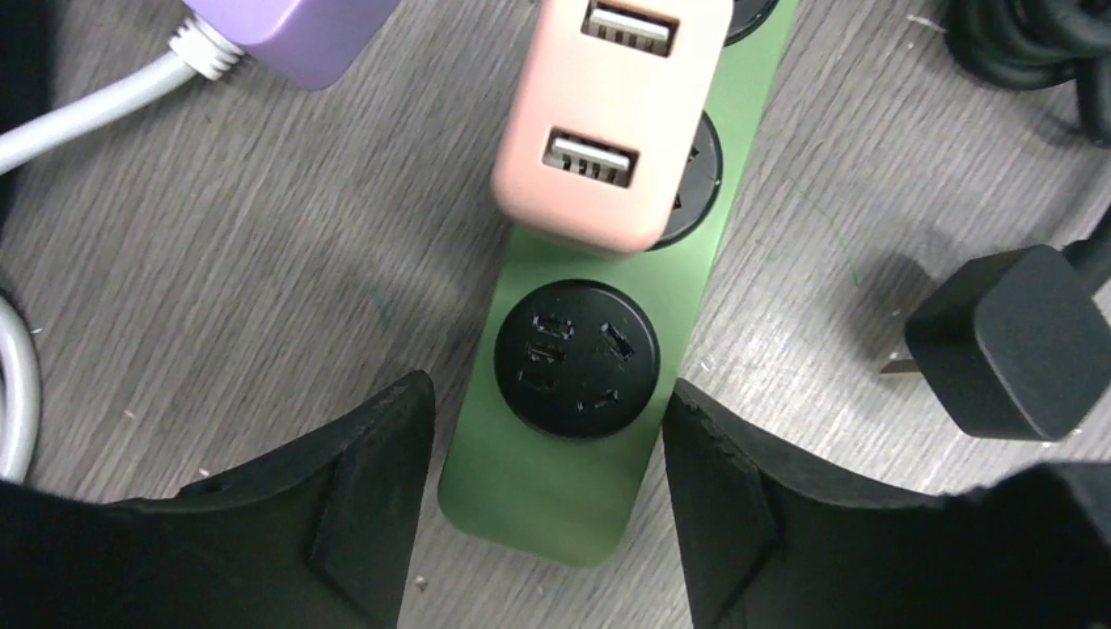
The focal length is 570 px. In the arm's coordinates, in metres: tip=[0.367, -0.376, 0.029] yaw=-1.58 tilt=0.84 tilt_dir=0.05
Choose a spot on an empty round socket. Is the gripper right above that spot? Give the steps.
Empty round socket: at (577, 357)
Where the gripper would land: (545, 386)
Offset right in the image ≈ 0.009 m
Offset up in the image ≈ 0.010 m
Image right, in the arm's axes = (cos(yaw), sin(yaw)) = (cos(-1.58), sin(-1.58)) = (-0.009, -1.000)
Image up, in the arm's axes = (-sin(yaw), cos(yaw)) = (1.000, -0.009)
Move = offset right · image right + offset up · image up = 0.009 · (-0.009, -1.000) + 0.010 · (1.000, -0.009) = (0.010, -0.009) m
Goal = tip + move = (0.367, -0.376) + (0.010, -0.009) = (0.377, -0.385) m
Length of the move = √(0.010² + (-0.009)²) = 0.013 m
Lined up (within 0.02 m)? 0.013 < 0.02, so yes
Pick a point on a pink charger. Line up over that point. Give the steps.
Pink charger: at (616, 118)
Where the gripper would land: (545, 386)
Offset right in the image ≈ 0.015 m
Offset up in the image ≈ 0.046 m
Image right, in the arm's axes = (cos(yaw), sin(yaw)) = (cos(-1.58), sin(-1.58)) = (-0.009, -1.000)
Image up, in the arm's axes = (-sin(yaw), cos(yaw)) = (1.000, -0.009)
Move = offset right · image right + offset up · image up = 0.015 · (-0.009, -1.000) + 0.046 · (1.000, -0.009) = (0.046, -0.015) m
Goal = tip + move = (0.367, -0.376) + (0.046, -0.015) = (0.413, -0.391) m
Length of the move = √(0.046² + (-0.015)²) = 0.048 m
Lined up already (within 0.02 m)? 0.048 ≥ 0.02, so no
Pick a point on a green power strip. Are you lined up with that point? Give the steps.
Green power strip: at (564, 511)
Where the gripper would land: (545, 386)
Offset right in the image ≈ 0.006 m
Offset up in the image ≈ -0.026 m
Image right, in the arm's axes = (cos(yaw), sin(yaw)) = (cos(-1.58), sin(-1.58)) = (-0.009, -1.000)
Image up, in the arm's axes = (-sin(yaw), cos(yaw)) = (1.000, -0.009)
Move = offset right · image right + offset up · image up = 0.006 · (-0.009, -1.000) + (-0.026) · (1.000, -0.009) = (-0.026, -0.006) m
Goal = tip + move = (0.367, -0.376) + (-0.026, -0.006) = (0.341, -0.382) m
Length of the move = √((-0.026)² + (-0.006)²) = 0.027 m
Lined up (within 0.02 m)? 0.027 ≥ 0.02, so no
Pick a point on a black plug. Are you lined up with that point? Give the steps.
Black plug: at (1009, 341)
Where the gripper would land: (545, 386)
Offset right in the image ≈ 0.095 m
Offset up in the image ≈ 0.015 m
Image right, in the arm's axes = (cos(yaw), sin(yaw)) = (cos(-1.58), sin(-1.58)) = (-0.009, -1.000)
Image up, in the arm's axes = (-sin(yaw), cos(yaw)) = (1.000, -0.009)
Move = offset right · image right + offset up · image up = 0.095 · (-0.009, -1.000) + 0.015 · (1.000, -0.009) = (0.014, -0.095) m
Goal = tip + move = (0.367, -0.376) + (0.014, -0.095) = (0.381, -0.471) m
Length of the move = √(0.014² + (-0.095)²) = 0.096 m
Lined up (within 0.02 m)? 0.096 ≥ 0.02, so no
